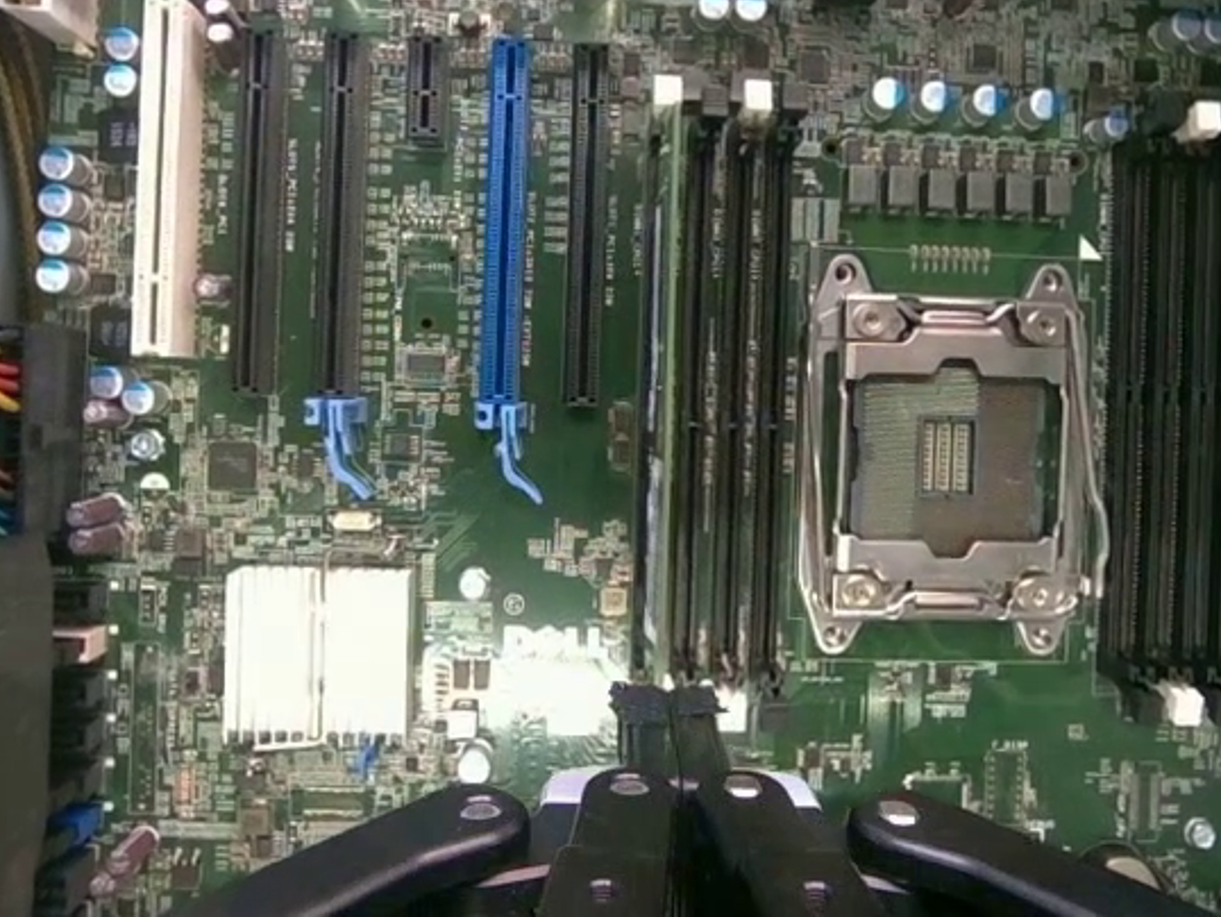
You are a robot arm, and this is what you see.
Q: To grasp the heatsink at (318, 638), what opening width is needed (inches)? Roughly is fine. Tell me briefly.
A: The breadth of the heatsink at (318, 638) is about 2 inches.
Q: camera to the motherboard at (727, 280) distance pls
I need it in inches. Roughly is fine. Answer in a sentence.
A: Measured from the camera, the motherboard at (727, 280) is 9 inches away.
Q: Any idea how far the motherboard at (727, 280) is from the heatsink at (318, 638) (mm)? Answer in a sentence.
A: A straight line from the motherboard at (727, 280) to the heatsink at (318, 638) would be 136 millimetres long.
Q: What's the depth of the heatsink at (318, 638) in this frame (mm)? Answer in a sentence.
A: From the viewpoint of this photo, the heatsink at (318, 638) is 220 millimetres away.
